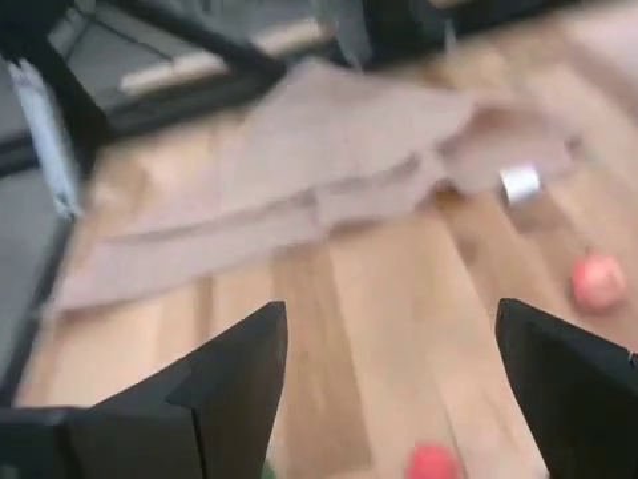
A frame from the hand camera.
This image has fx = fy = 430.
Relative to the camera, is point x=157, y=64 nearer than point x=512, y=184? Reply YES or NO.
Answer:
NO
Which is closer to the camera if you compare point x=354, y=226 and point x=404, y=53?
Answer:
Point x=354, y=226 is nearer the lens.
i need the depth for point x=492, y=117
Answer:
Estimated at 350 millimeters.
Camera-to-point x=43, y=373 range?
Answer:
Looks like 319 millimeters.
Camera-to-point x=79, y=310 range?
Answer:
That's 351 millimeters.
